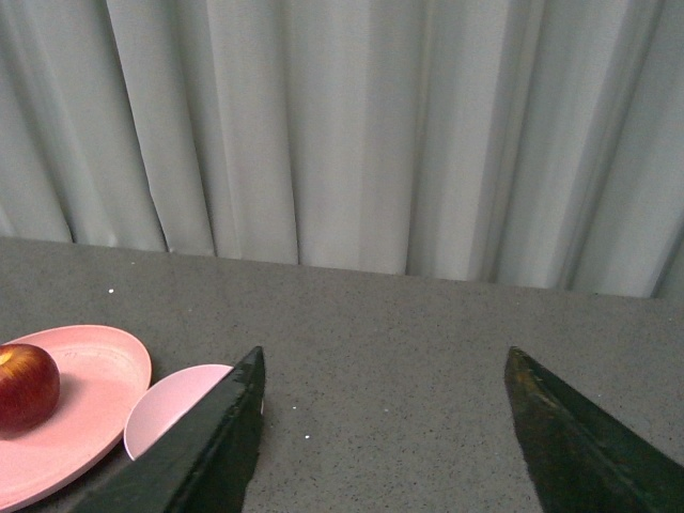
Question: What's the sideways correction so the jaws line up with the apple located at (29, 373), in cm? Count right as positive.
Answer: -31.0

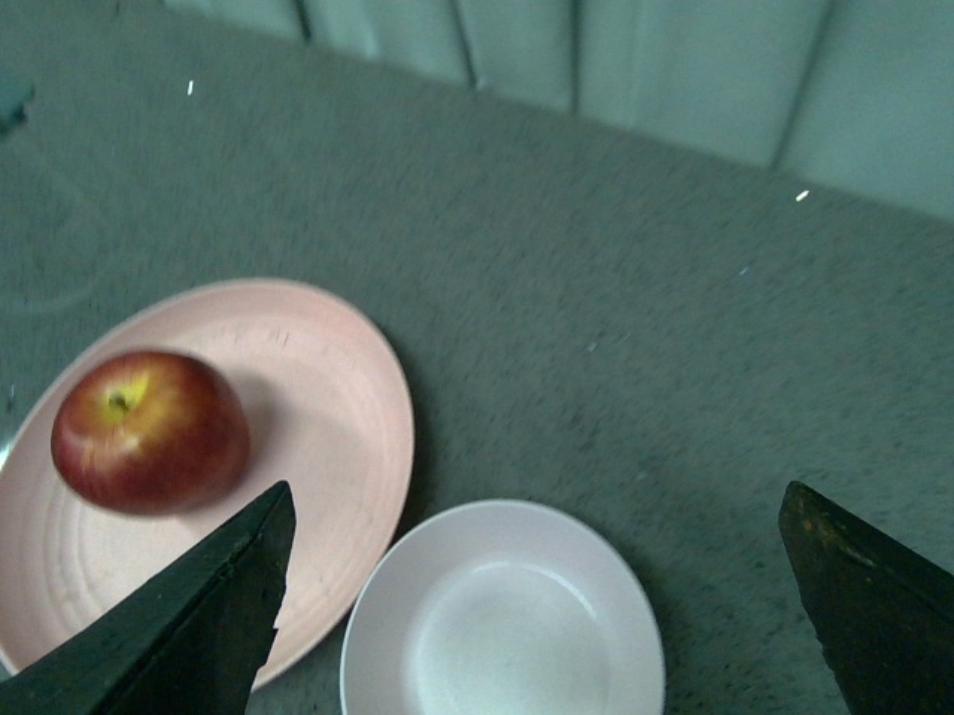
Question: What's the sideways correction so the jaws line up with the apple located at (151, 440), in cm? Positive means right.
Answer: -15.9

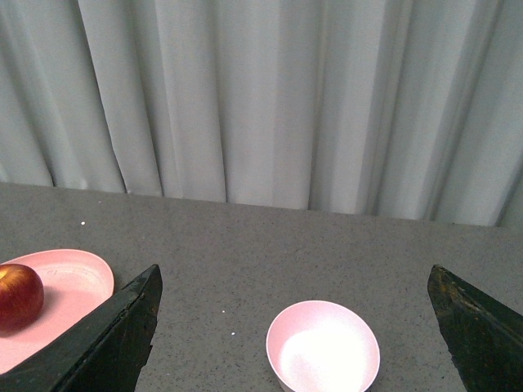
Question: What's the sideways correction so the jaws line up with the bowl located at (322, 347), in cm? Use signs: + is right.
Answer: 6.6

